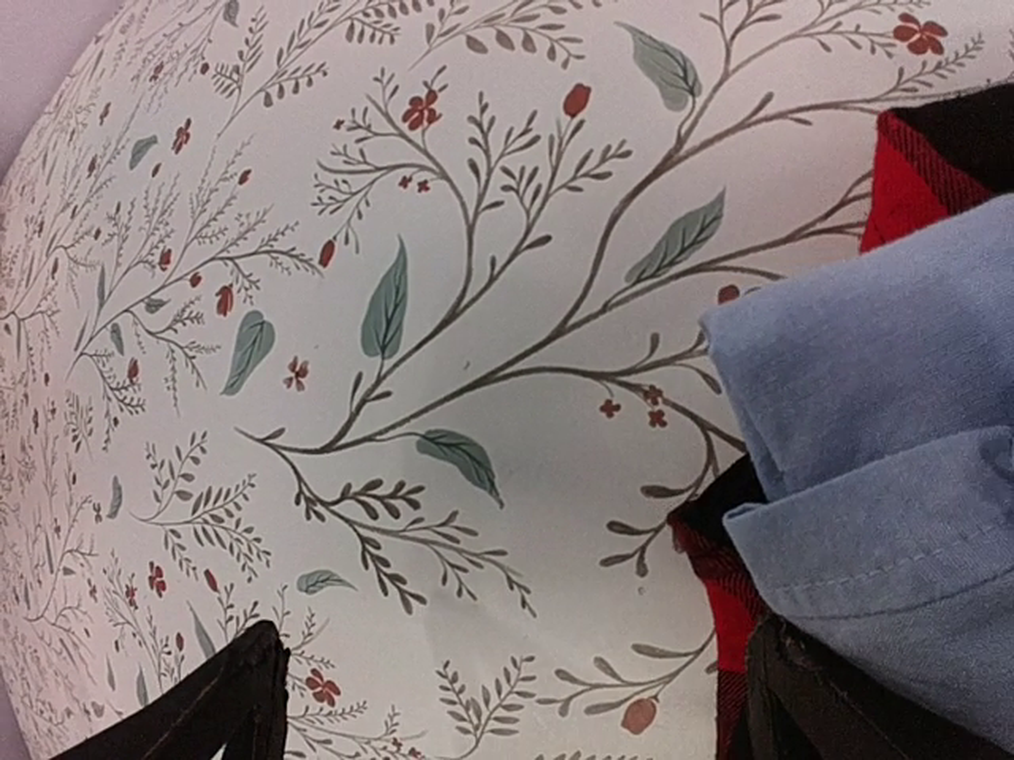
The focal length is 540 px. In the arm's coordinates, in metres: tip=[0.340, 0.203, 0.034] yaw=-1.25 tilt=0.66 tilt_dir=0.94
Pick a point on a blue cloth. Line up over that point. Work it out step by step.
Blue cloth: pixel (867, 368)
Going straight down, the gripper lands at: (564, 608)
Gap right in the image ≈ 0.060 m
Gap up in the image ≈ 0.050 m
Image right, in the arm's axes = (cos(yaw), sin(yaw)) = (cos(-1.25), sin(-1.25)) = (0.315, -0.949)
Image up, in the arm's axes = (-sin(yaw), cos(yaw)) = (0.949, 0.315)
Move = gap right × image right + gap up × image up = 0.060 × (0.315, -0.949) + 0.050 × (0.949, 0.315) = (0.066, -0.041) m
New position = tip + move = (0.340, 0.203) + (0.066, -0.041) = (0.406, 0.162) m
Distance to move = √(0.066² + (-0.041)²) = 0.078 m
Lined up to begin with (within 0.02 m)? 0.078 ≥ 0.02, so no
